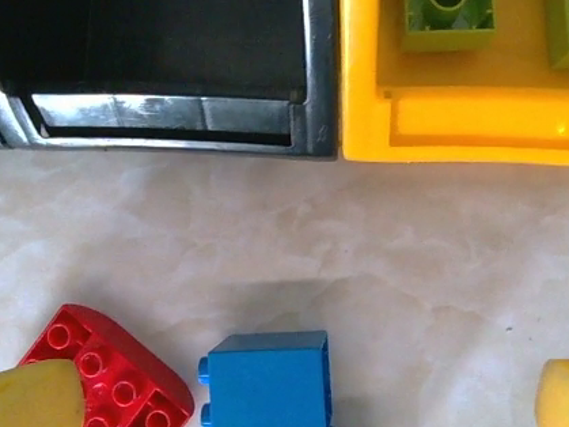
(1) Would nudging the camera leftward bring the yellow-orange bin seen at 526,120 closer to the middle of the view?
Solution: no
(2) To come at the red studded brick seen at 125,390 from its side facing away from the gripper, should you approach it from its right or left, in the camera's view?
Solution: left
